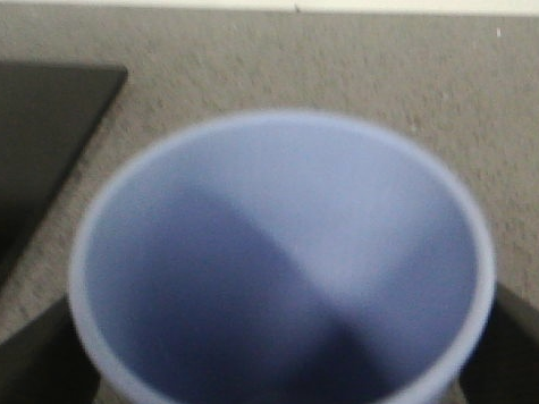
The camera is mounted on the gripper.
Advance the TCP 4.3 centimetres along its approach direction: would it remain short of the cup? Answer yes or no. No
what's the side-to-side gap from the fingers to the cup Left: 0.1 centimetres
